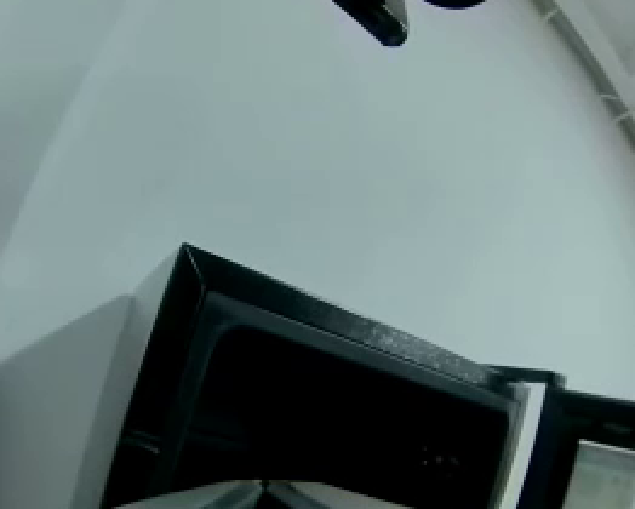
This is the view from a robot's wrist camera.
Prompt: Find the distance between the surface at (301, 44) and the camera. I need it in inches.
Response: Approx. 26.6 inches.

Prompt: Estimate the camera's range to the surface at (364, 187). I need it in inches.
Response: Approx. 27.8 inches.

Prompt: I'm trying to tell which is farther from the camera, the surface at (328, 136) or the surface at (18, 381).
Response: The surface at (328, 136).

